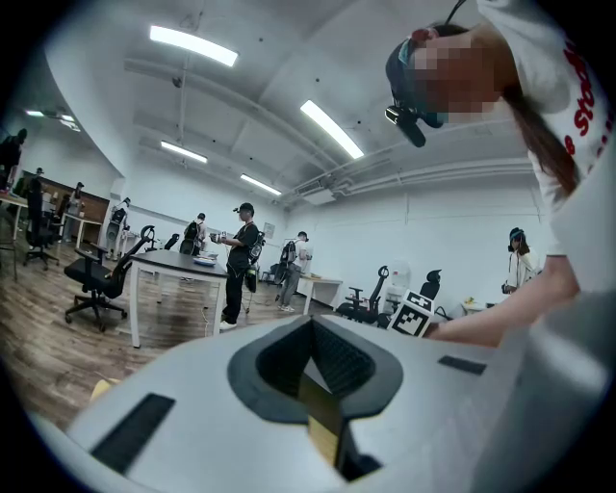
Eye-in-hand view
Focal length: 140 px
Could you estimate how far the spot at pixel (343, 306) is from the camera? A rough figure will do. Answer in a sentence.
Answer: Relative to the camera, the spot at pixel (343, 306) sits at a depth of 1.9 meters.
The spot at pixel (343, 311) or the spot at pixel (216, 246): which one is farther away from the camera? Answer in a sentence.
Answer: Of the spot at pixel (343, 311) and the spot at pixel (216, 246), the one with the larger depth is the spot at pixel (216, 246).
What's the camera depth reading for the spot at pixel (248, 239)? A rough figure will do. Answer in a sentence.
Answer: Measured from the camera, the spot at pixel (248, 239) is 1.7 meters away.
